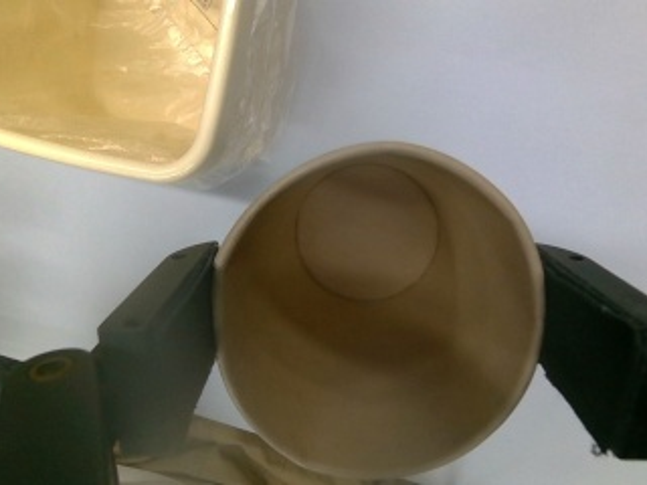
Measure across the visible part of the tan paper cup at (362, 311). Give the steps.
Actual size ≈ 6.1 cm
Endpoints: (216, 320), (543, 300)
Size in the image = √((543 − 216)² + (320 − 300)²) = 328 px
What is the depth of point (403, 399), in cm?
9.7
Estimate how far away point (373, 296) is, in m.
0.166
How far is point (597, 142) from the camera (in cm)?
31.5
